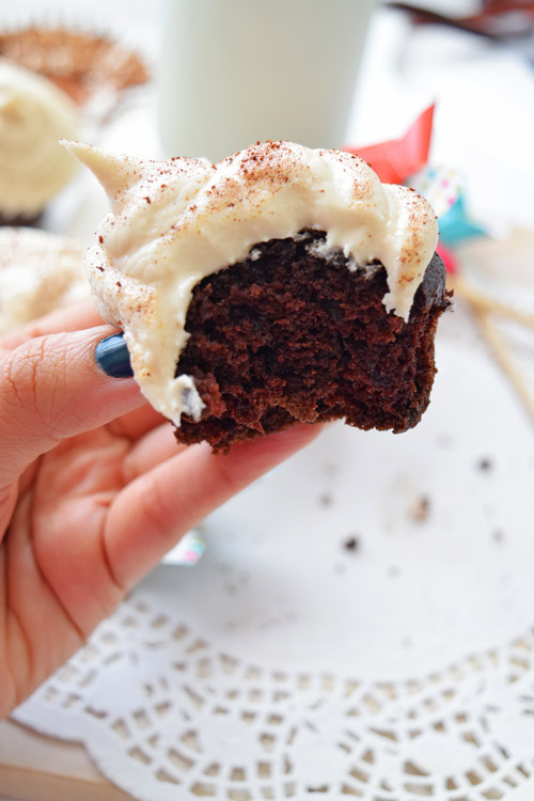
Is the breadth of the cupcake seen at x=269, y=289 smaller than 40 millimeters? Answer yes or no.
no
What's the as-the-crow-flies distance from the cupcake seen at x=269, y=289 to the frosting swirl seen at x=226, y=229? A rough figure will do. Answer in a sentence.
Going straight from the cupcake seen at x=269, y=289 to the frosting swirl seen at x=226, y=229 covers 15 millimeters.
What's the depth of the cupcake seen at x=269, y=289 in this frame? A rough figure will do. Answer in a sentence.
From the viewpoint of this photo, the cupcake seen at x=269, y=289 is 207 millimeters away.
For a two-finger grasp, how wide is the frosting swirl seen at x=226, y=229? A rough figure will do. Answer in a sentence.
Measured across, the frosting swirl seen at x=226, y=229 comes to 62 millimeters.
